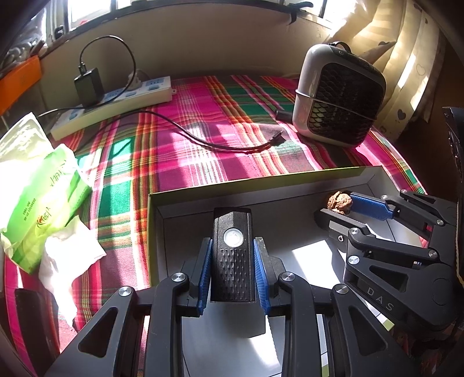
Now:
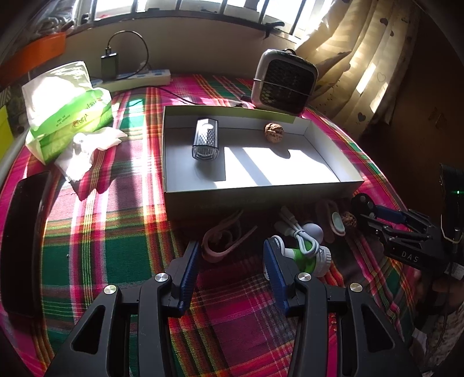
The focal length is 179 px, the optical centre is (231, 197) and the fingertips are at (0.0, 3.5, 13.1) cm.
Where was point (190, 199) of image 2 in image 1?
out of view
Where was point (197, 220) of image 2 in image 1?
out of view
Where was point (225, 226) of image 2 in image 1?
out of view
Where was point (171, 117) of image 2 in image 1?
[169, 208]
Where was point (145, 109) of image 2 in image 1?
[133, 165]
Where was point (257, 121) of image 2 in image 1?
[310, 186]
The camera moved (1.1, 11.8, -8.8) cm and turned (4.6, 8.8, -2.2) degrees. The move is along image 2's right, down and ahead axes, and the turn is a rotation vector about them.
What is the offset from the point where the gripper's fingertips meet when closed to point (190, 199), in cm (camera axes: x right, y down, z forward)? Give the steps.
In image 1: out of view, so can't triangulate
Depth by eye ≈ 12.3 cm
Right of the camera = (x − centre x) × depth / focal length = (190 − 231) × 12.3 / 179 = -2.8 cm
Down from the camera = (y − centre y) × depth / focal length = (199 − 197) × 12.3 / 179 = 0.1 cm
Offset = (right, down, depth) − fingertips = (-2.8, 0.1, 12.3) − (0.0, 3.5, 13.1) = (-2.8, -3.4, -0.8) cm
Between the fingers? no
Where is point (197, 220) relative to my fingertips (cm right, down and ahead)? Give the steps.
In image 1: out of view, so can't triangulate
Depth by eye ≈ 14.7 cm
Right of the camera = (x − centre x) × depth / focal length = (197 − 231) × 14.7 / 179 = -2.8 cm
Down from the camera = (y − centre y) × depth / focal length = (220 − 197) × 14.7 / 179 = 1.9 cm
Offset = (right, down, depth) − fingertips = (-2.8, 1.9, 14.7) − (0.0, 3.5, 13.1) = (-2.8, -1.6, 1.6) cm
Between the fingers? no
